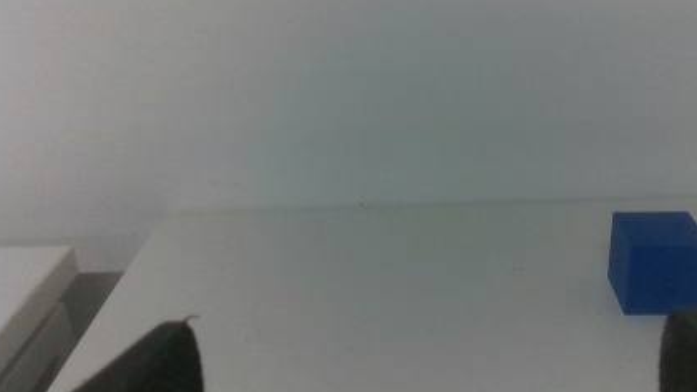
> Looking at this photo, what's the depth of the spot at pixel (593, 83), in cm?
approximately 59.6 cm
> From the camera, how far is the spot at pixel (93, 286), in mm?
approximately 656 mm
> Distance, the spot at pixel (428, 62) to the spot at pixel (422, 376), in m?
approximately 0.267 m
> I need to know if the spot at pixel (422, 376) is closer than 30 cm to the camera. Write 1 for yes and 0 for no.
0
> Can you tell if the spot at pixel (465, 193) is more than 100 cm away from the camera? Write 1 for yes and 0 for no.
0
